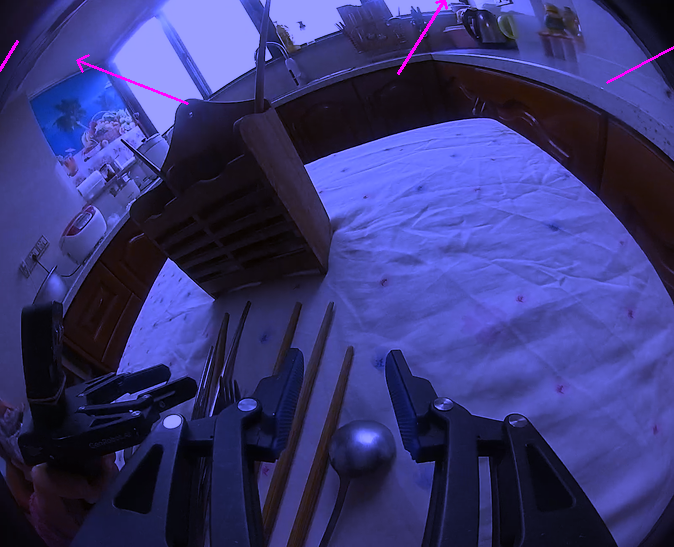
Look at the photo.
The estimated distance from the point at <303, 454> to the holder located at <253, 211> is 16.4 centimetres.
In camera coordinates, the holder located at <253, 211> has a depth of 17.1 centimetres.
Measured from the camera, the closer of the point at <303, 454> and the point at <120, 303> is the point at <303, 454>.
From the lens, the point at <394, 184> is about 26.1 centimetres away.
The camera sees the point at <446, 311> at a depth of 15.2 centimetres.
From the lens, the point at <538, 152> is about 21.4 centimetres away.
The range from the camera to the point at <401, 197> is 24.0 centimetres.
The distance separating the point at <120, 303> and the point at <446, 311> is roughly 121.6 centimetres.
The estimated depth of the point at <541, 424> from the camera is 8.9 centimetres.
